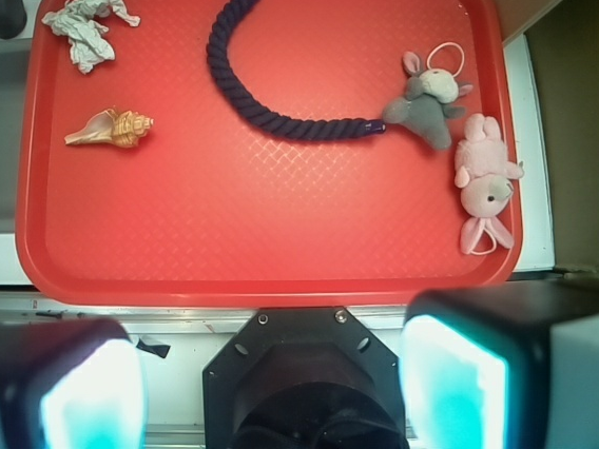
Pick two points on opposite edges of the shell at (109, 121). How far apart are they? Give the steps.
Actual span: about 2.8 cm
Endpoints: (108, 144), (110, 109)
Apparent span = sqrt((110 - 108)^2 + (144 - 109)^2) = 35 px
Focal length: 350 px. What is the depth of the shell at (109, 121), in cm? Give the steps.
Distance from the camera = focal length * actual span / apparent span = 350 * 2.8 / 35 = 28.0 cm
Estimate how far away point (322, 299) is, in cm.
27.1
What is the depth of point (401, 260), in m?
0.284
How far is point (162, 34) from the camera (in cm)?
29.8
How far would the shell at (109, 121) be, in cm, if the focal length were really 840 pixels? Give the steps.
Distance from the camera = focal length * actual span / apparent span = 840 * 2.8 / 35 = 67.2 cm
